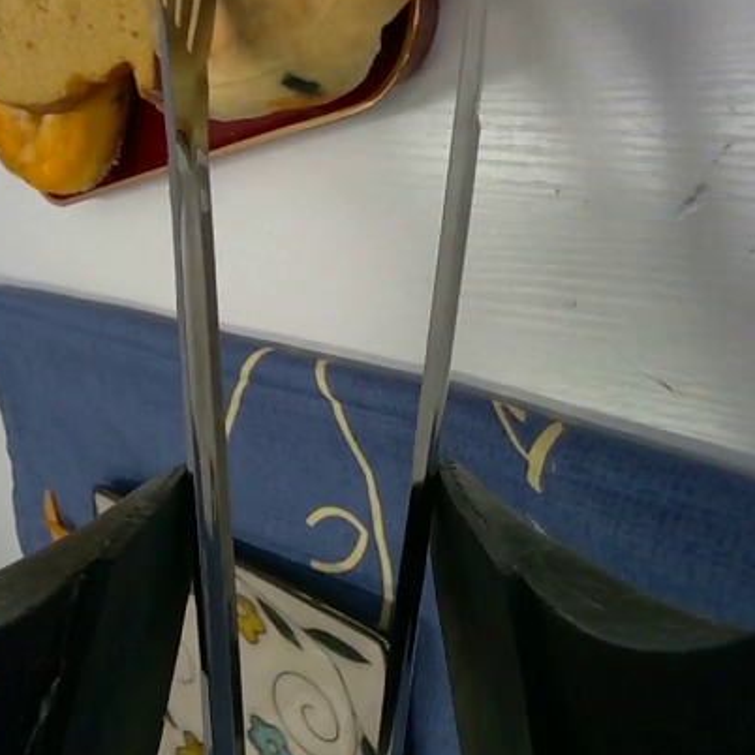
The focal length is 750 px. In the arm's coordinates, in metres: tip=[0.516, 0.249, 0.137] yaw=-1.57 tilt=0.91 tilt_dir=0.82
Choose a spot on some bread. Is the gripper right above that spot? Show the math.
Bread: pixel (62, 153)
Going straight down, the gripper lands at: (549, 368)
Gap right in the image: about -0.203 m
Gap up in the image: about 0.061 m
Image right, in the arm's axes = (cos(yaw), sin(yaw)) = (cos(-1.57), sin(-1.57)) = (0.001, -1.000)
Image up, in the arm's axes = (-sin(yaw), cos(yaw)) = (1.000, 0.001)
Move = gap right * image right + gap up * image up = -0.203 * (0.001, -1.000) + 0.061 * (1.000, 0.001) = (0.061, 0.203) m
New position = tip + move = (0.516, 0.249) + (0.061, 0.203) = (0.577, 0.452) m
Length of the move = sqrt(0.061^2 + 0.203^2) = 0.212 m
Lined up (within 0.02 m)? 0.212 >= 0.02, so no
